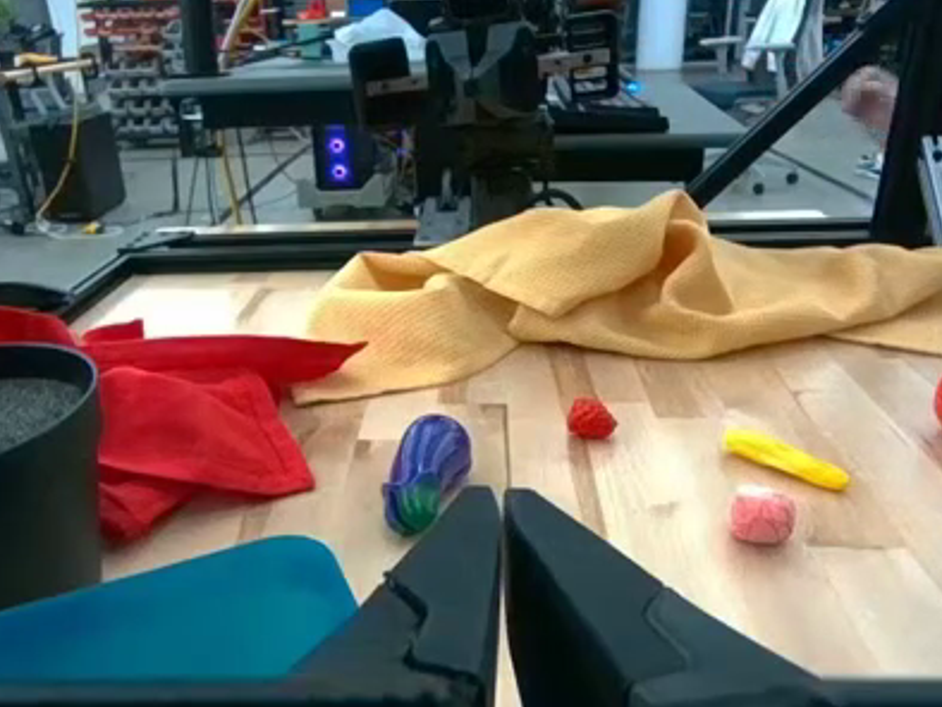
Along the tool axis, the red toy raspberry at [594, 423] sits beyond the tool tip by 0.332 m.
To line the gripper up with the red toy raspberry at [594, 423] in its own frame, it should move 0.088 m right and 0.126 m down.
